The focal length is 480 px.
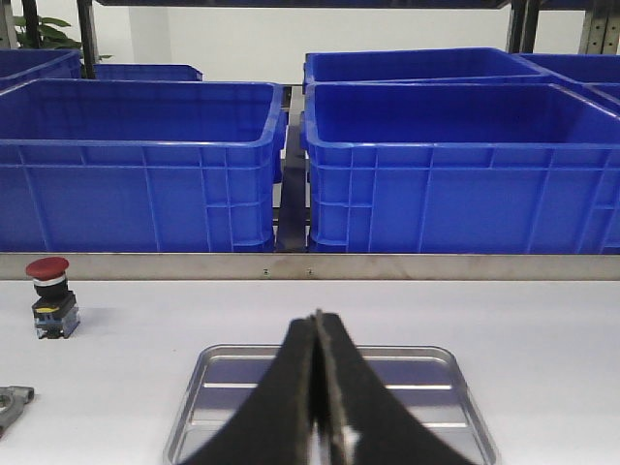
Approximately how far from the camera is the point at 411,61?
109.4 cm

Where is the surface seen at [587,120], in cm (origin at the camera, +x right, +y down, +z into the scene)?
(41.3, -14.9, 70.9)

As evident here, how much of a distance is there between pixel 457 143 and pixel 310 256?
219 millimetres

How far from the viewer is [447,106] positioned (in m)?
0.82

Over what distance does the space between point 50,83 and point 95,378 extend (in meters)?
0.58

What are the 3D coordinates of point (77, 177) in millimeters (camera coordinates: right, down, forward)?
(-266, -51, 558)

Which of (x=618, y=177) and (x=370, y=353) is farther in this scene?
(x=618, y=177)

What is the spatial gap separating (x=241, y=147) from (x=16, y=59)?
85.2 centimetres

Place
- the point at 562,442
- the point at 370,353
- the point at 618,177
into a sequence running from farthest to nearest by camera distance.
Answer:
the point at 618,177 > the point at 370,353 > the point at 562,442

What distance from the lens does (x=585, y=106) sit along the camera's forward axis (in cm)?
71.5

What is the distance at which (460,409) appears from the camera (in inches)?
15.36

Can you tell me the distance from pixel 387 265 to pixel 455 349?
0.510ft

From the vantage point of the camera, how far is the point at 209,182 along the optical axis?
1.839 ft

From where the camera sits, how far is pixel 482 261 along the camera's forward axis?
60.1cm

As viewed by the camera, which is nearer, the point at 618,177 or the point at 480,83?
the point at 618,177

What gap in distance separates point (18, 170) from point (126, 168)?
12.3 centimetres

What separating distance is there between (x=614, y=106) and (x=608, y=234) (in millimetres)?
219

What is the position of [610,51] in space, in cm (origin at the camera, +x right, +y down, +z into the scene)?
(99.7, -55.7, 157.8)

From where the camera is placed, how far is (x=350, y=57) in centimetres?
109.1

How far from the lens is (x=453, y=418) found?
38.0cm

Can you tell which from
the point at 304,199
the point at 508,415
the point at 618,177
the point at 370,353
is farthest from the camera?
the point at 304,199

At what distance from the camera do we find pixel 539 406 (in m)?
0.40
